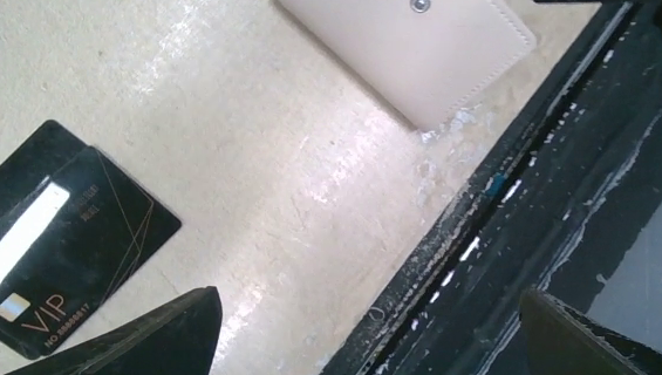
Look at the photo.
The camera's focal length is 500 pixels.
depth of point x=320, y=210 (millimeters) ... 275
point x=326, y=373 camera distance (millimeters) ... 289
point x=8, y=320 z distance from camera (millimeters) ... 237
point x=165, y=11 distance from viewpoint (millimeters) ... 241
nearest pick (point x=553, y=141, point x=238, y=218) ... point x=238, y=218
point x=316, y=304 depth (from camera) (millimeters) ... 281
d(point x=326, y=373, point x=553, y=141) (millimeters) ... 202
